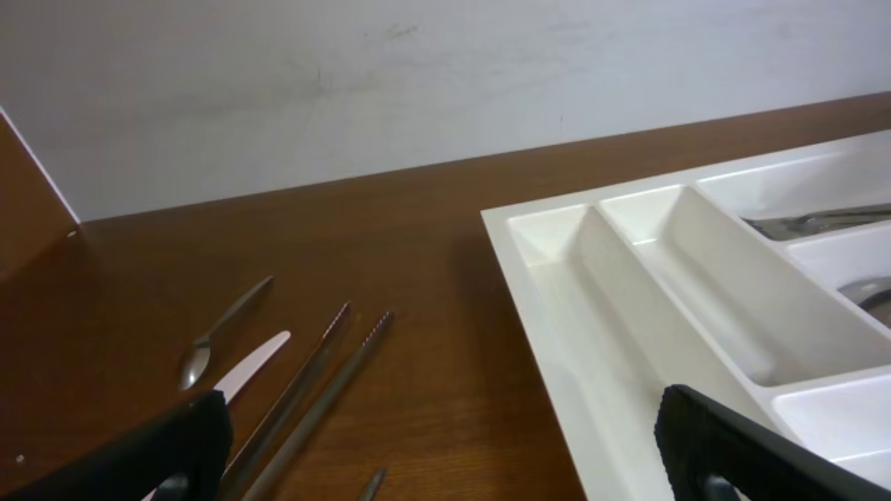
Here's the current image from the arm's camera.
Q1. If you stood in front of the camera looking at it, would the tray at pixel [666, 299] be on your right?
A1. no

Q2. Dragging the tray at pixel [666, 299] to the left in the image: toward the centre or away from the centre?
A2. toward the centre

